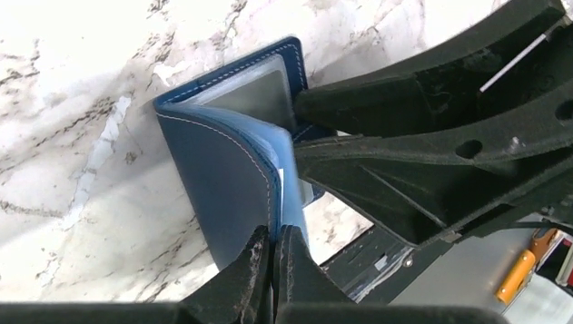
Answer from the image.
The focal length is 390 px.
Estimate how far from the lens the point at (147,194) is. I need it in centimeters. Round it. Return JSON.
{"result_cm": 18}
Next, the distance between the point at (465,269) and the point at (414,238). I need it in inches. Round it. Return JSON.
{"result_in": 16}
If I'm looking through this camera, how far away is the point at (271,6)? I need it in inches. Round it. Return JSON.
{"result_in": 7}
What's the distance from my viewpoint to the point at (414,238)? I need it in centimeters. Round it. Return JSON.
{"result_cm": 19}
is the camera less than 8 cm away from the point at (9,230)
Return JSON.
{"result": false}
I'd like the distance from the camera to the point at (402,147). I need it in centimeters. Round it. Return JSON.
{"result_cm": 16}
